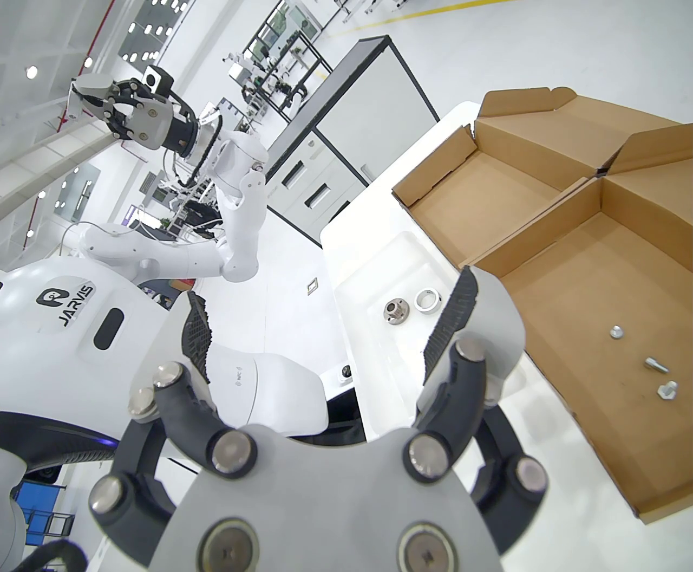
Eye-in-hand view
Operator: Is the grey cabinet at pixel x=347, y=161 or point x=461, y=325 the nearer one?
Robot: Point x=461, y=325 is nearer the lens.
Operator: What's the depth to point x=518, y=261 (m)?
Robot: Depth: 0.39 meters.
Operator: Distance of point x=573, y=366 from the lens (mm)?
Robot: About 290 millimeters from the camera.
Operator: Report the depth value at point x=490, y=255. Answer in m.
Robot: It's 0.38 meters away.
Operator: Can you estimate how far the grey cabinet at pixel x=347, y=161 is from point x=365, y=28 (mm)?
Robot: It's about 4576 millimeters.
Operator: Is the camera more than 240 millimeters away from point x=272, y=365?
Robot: yes
